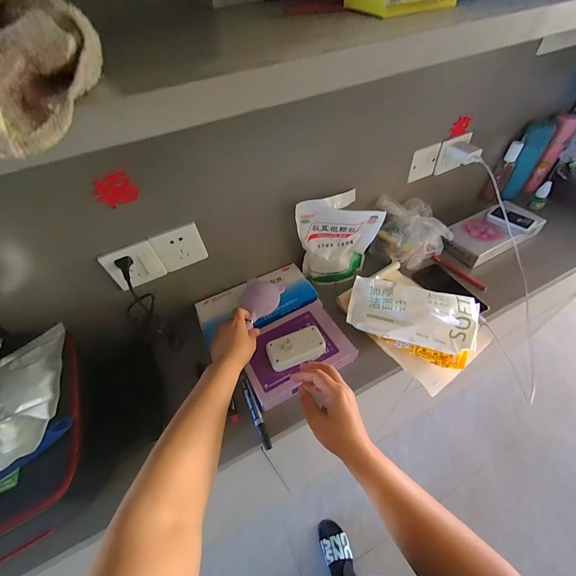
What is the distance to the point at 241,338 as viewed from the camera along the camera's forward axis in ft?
1.633

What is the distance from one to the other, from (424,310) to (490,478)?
130.2 centimetres

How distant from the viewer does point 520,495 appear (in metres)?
1.240

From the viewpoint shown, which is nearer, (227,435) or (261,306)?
(227,435)

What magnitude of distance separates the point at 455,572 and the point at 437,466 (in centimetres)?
132.9

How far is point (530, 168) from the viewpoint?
91.9 cm

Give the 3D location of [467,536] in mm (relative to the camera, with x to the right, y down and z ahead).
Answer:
(194, 269, 308)

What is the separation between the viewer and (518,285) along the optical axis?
69.1 centimetres

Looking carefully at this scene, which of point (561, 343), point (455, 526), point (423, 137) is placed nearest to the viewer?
point (455, 526)

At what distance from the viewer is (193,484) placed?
31.3 cm

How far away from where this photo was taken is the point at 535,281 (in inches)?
38.32

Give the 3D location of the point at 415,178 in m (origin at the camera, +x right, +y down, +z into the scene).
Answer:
(0.332, -0.286, 0.744)

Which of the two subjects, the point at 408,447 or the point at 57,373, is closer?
the point at 57,373

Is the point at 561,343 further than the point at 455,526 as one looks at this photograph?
Yes

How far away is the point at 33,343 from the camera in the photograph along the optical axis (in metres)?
0.513

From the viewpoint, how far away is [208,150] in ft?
2.239

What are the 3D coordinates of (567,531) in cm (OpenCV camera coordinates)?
(111.0, 96.7, 113.0)

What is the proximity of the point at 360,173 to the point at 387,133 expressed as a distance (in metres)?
0.124

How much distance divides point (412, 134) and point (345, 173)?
21.1 centimetres

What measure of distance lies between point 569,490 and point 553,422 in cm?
37.8

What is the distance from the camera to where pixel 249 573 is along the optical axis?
3.791 ft

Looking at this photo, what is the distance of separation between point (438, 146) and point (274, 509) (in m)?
1.526

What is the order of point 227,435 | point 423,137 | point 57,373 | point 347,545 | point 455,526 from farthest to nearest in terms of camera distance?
point 347,545 > point 423,137 > point 227,435 > point 57,373 > point 455,526
